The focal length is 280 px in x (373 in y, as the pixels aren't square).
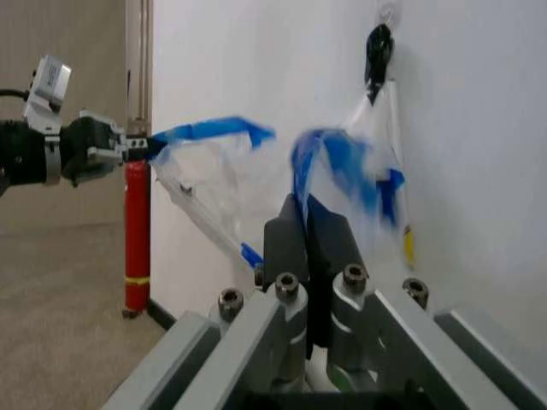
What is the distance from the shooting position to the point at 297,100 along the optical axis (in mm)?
566

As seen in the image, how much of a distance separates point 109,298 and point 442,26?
1.225 metres

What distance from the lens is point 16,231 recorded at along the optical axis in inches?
65.61

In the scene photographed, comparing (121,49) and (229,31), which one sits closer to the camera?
(229,31)

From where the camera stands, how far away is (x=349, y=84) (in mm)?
493

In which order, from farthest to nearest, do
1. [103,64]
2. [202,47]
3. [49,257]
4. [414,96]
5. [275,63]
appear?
[103,64]
[49,257]
[202,47]
[275,63]
[414,96]

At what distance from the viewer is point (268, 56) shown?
610 millimetres

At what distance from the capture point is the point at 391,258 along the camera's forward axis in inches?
17.34

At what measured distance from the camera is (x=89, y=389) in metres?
0.681

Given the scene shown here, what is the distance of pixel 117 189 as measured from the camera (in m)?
2.048

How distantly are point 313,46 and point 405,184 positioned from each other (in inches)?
10.47

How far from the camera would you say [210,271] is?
76.7cm

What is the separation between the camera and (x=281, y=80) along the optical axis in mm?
590

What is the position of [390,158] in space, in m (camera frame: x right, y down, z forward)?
(0.175, -0.053, 0.407)

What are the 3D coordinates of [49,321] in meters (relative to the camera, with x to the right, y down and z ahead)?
(-0.741, 0.288, 0.915)

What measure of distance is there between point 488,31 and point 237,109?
1.603 ft

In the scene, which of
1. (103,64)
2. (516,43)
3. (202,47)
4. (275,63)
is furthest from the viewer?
(103,64)

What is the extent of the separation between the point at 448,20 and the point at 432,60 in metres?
0.043

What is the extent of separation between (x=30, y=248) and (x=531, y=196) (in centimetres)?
198.0

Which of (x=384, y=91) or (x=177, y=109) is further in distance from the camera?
(x=177, y=109)

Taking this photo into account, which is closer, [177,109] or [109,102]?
[177,109]

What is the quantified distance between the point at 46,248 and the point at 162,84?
45.53 inches

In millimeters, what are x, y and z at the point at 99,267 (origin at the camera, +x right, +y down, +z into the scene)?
(-841, 225, 1349)
